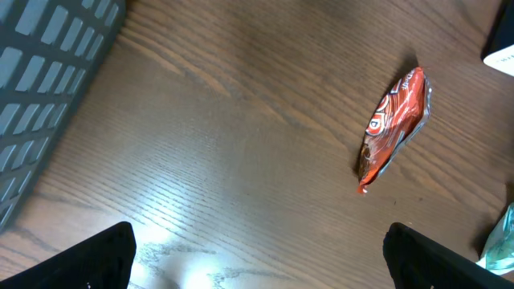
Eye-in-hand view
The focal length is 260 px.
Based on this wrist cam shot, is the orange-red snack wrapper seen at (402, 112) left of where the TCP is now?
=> No.
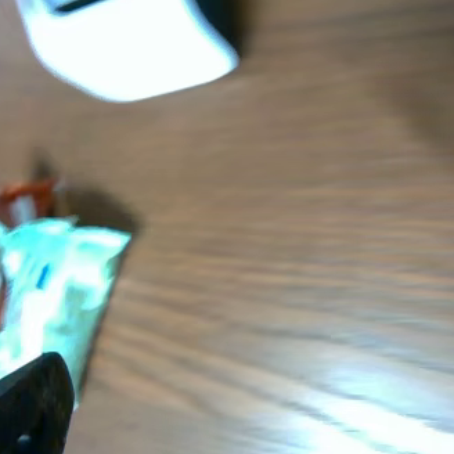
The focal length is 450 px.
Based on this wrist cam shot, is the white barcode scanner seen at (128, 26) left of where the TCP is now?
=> Yes.
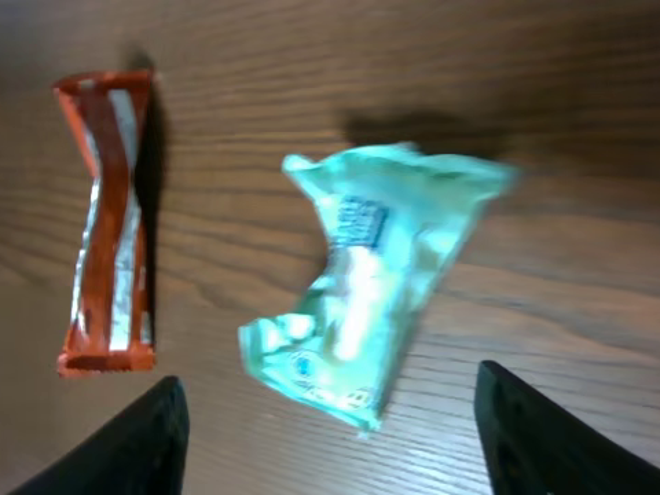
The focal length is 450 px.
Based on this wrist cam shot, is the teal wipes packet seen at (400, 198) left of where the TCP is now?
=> No.
